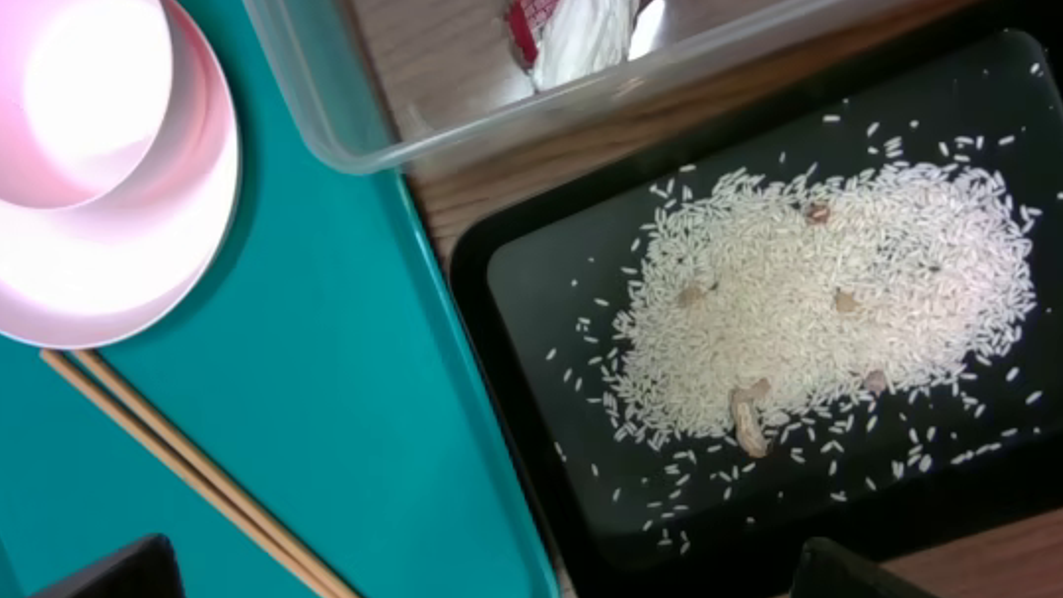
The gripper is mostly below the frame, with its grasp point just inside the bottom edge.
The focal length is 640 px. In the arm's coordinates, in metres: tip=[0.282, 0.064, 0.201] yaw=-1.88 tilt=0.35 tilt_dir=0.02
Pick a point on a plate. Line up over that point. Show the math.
Plate: at (70, 277)
Where the gripper would land: (538, 367)
Error right in the image ≈ -0.240 m
Error up in the image ≈ 0.042 m
Image right, in the arm's axes = (cos(yaw), sin(yaw)) = (cos(-1.88), sin(-1.88)) = (-0.304, -0.953)
Image up, in the arm's axes = (-sin(yaw), cos(yaw)) = (0.953, -0.304)
Move = error right · image right + error up · image up = -0.240 · (-0.304, -0.953) + 0.042 · (0.953, -0.304) = (0.113, 0.216) m
New position = tip + move = (0.282, 0.064) + (0.113, 0.216) = (0.395, 0.280) m
Length of the move = √(0.113² + 0.216²) = 0.244 m
Lined up before the move (within 0.02 m)? 0.244 ≥ 0.02, so no
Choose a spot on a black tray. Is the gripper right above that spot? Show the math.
Black tray: at (643, 593)
Where the gripper would land: (538, 367)
Error right in the image ≈ 0.051 m
Error up in the image ≈ -0.102 m
Image right, in the arm's axes = (cos(yaw), sin(yaw)) = (cos(-1.88), sin(-1.88)) = (-0.304, -0.953)
Image up, in the arm's axes = (-sin(yaw), cos(yaw)) = (0.953, -0.304)
Move = error right · image right + error up · image up = 0.051 · (-0.304, -0.953) + (-0.102) · (0.953, -0.304) = (-0.113, -0.018) m
New position = tip + move = (0.282, 0.064) + (-0.113, -0.018) = (0.169, 0.046) m
Length of the move = √((-0.113)² + (-0.018)²) = 0.114 m
Lined up (within 0.02 m)? 0.114 ≥ 0.02, so no
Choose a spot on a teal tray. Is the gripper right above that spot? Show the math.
Teal tray: at (306, 368)
Where the gripper would land: (538, 367)
Error right in the image ≈ -0.115 m
Error up in the image ≈ -0.003 m
Image right, in the arm's axes = (cos(yaw), sin(yaw)) = (cos(-1.88), sin(-1.88)) = (-0.304, -0.953)
Image up, in the arm's axes = (-sin(yaw), cos(yaw)) = (0.953, -0.304)
Move = error right · image right + error up · image up = -0.115 · (-0.304, -0.953) + (-0.003) · (0.953, -0.304) = (0.032, 0.111) m
New position = tip + move = (0.282, 0.064) + (0.032, 0.111) = (0.314, 0.175) m
Length of the move = √(0.032² + 0.111²) = 0.116 m
Lined up (within 0.02 m)? 0.116 ≥ 0.02, so no
